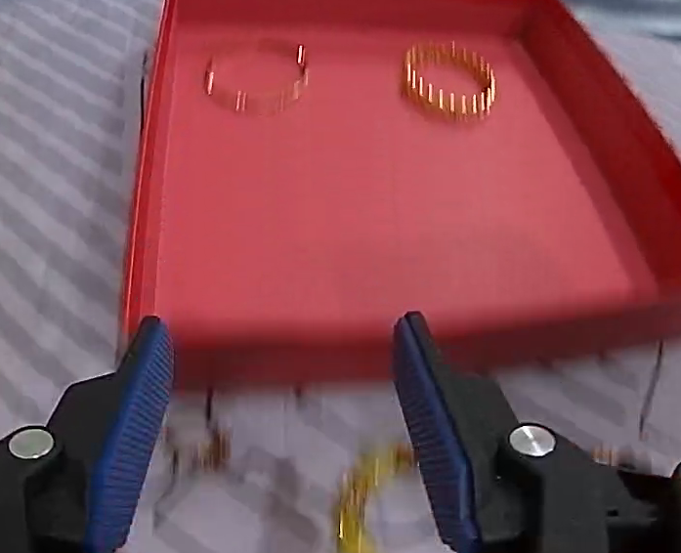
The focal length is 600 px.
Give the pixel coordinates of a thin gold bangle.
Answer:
[256,89]

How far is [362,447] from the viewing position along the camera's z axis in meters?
0.207

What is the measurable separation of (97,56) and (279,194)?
149 mm

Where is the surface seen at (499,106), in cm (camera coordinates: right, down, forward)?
(9.4, -9.5, 33.0)

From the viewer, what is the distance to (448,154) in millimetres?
299

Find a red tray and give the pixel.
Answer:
(435, 319)

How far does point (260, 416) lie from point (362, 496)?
4.6cm

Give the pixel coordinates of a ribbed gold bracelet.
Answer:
[451, 84]

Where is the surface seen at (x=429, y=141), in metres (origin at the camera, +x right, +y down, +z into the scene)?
(0.047, -0.069, 0.303)

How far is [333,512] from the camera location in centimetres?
19.2

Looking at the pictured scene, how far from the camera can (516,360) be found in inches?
8.62

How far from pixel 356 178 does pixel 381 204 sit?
1.9 cm

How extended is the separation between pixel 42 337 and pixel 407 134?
0.202 meters

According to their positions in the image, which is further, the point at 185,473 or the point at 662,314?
the point at 662,314

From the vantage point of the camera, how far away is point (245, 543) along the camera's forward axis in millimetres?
182

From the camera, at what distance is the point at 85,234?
23.9 centimetres

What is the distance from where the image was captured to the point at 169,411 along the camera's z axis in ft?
0.667

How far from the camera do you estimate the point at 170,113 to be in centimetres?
28.6

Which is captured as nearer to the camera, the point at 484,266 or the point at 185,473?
the point at 185,473

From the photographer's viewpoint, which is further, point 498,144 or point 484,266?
point 498,144
